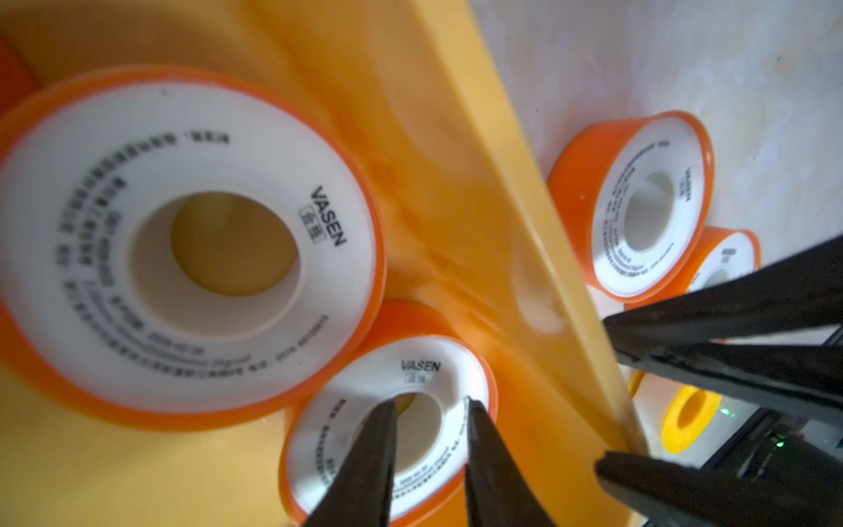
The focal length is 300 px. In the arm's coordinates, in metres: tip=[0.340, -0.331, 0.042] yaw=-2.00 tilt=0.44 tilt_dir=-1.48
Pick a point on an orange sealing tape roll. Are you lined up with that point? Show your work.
Orange sealing tape roll: pixel (630, 183)
Spot straight below the gripper: (419, 409)
Error right in the picture ≈ 0.078 m
Error up in the picture ≈ 0.069 m
Picture right, in the arm's axes = (cos(yaw), sin(yaw)) = (cos(-2.00), sin(-2.00)) = (-0.416, -0.909)
Picture up, in the arm's axes = (-sin(yaw), cos(yaw)) = (0.909, -0.416)
Move = error right * picture right + error up * picture up = 0.078 * (-0.416, -0.909) + 0.069 * (0.909, -0.416) = (0.030, -0.100) m
New position = tip + move = (0.340, -0.331) + (0.030, -0.100) = (0.370, -0.431) m
Length of the move = sqrt(0.030^2 + (-0.100)^2) = 0.104 m
Lined up (within 0.02 m)? 0.104 >= 0.02, so no
